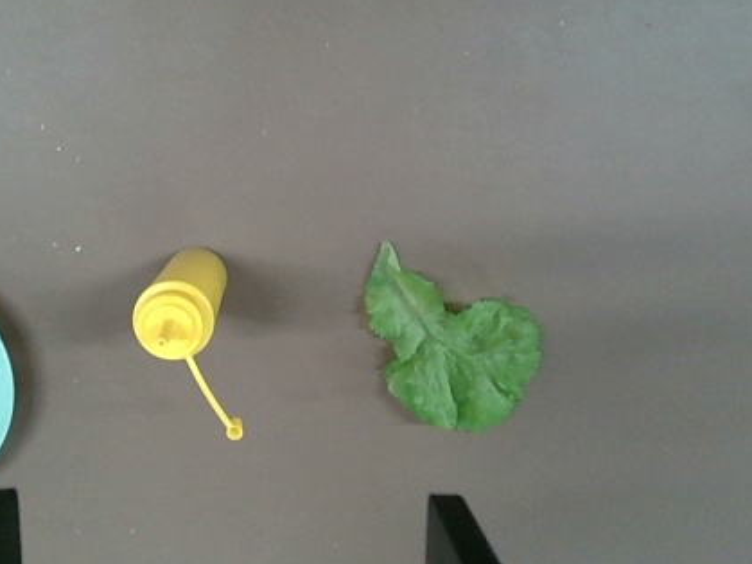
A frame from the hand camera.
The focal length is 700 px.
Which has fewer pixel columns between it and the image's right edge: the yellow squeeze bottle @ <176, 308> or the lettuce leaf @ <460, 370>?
the lettuce leaf

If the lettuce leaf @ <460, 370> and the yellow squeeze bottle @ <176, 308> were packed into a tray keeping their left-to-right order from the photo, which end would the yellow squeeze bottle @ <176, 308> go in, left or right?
left

